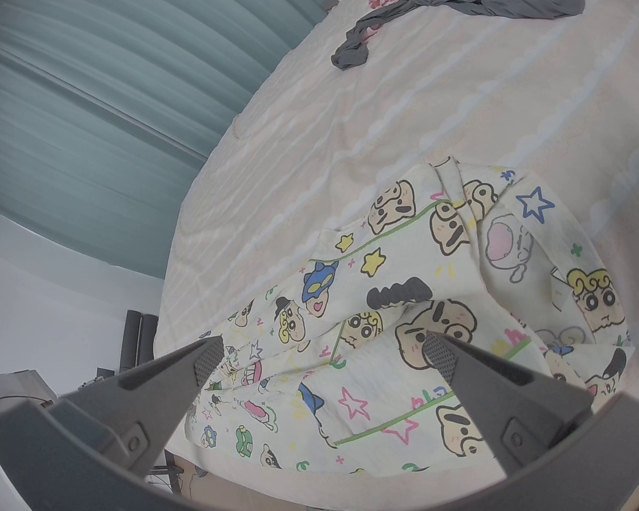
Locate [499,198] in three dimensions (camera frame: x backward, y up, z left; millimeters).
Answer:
(-129, 40, -138)

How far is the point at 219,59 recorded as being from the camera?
0.90 m

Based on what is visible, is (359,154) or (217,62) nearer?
(359,154)

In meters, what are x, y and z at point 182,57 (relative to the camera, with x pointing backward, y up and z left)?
(-0.811, 1.163, 0.834)

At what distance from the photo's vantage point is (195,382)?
0.235ft

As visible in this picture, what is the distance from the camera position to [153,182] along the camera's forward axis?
1359 mm

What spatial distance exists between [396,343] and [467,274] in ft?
0.20

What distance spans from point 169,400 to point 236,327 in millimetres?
272

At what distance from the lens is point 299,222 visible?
0.29 meters

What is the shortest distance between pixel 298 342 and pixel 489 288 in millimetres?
175

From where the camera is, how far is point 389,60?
0.25 meters

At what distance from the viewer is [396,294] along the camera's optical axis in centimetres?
13.6

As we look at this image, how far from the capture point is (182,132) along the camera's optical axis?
1169 millimetres

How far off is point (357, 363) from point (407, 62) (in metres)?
0.38

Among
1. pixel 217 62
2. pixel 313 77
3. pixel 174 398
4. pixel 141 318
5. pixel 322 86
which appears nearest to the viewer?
pixel 174 398

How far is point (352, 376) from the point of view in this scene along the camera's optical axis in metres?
0.14

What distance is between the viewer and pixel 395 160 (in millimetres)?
206

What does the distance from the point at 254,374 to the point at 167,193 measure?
1794 millimetres

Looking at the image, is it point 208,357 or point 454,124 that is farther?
point 454,124

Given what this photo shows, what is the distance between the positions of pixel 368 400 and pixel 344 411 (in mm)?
23

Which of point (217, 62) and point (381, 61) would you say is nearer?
point (381, 61)

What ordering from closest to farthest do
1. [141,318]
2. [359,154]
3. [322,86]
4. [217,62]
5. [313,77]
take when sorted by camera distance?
1. [359,154]
2. [322,86]
3. [313,77]
4. [217,62]
5. [141,318]

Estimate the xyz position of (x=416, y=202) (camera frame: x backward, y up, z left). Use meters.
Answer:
(-0.146, 0.038, -0.071)
